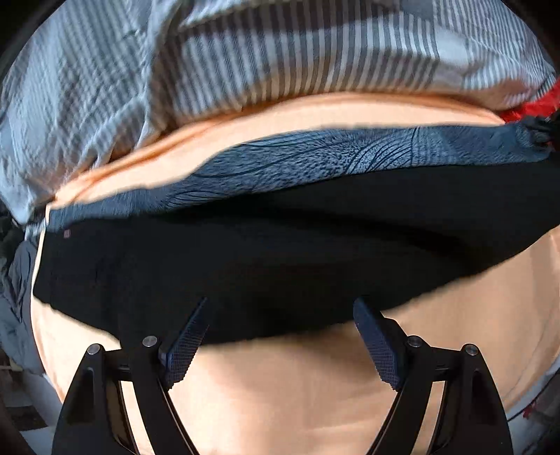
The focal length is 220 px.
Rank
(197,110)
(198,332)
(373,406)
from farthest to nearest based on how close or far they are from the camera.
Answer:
(197,110) → (373,406) → (198,332)

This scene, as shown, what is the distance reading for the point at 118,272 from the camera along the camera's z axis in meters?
0.200

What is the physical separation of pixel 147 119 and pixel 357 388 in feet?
1.320

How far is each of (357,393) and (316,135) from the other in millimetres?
280

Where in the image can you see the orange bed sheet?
(280, 385)

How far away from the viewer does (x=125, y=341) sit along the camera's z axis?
0.595 ft

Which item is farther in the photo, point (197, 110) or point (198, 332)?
point (197, 110)

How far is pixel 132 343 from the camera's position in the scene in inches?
7.00

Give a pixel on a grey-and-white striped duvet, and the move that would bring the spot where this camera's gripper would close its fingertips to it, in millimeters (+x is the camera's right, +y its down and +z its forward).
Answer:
(245, 60), offset (-40, -232, 44)

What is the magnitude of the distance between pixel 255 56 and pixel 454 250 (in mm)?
309

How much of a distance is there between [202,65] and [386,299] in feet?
1.034

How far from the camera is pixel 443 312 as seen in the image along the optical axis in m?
0.182

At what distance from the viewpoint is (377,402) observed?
16.8 centimetres

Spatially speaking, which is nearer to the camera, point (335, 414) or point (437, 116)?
point (335, 414)

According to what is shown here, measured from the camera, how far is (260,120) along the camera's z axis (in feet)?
0.845

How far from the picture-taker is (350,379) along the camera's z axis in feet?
0.582

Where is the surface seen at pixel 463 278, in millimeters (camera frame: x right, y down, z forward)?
(214, 47, 183)

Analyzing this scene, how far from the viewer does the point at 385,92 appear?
0.231m

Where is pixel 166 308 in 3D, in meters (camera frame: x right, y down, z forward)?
(-0.110, 0.067, 0.176)
